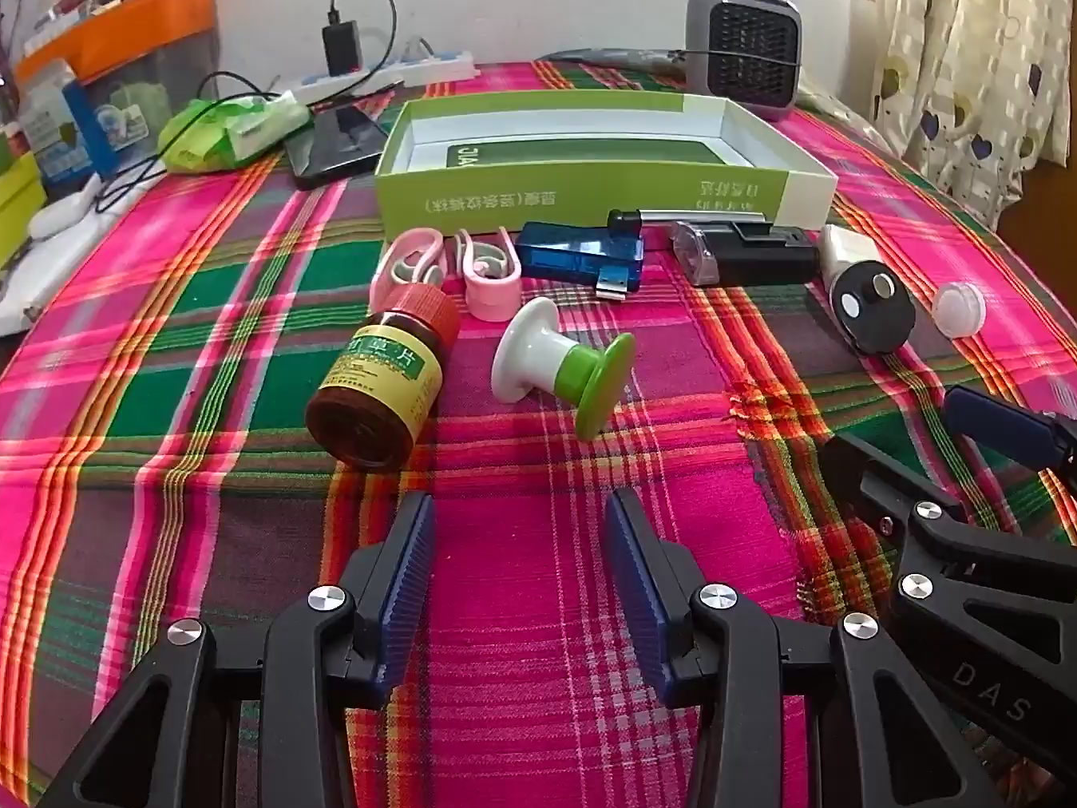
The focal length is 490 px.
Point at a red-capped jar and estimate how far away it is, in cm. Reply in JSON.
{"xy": [369, 408], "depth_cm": 12.0}
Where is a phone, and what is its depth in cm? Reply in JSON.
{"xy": [342, 141], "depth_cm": 32.2}
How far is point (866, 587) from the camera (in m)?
0.103
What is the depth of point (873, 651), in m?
0.055
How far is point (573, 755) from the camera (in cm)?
8.4
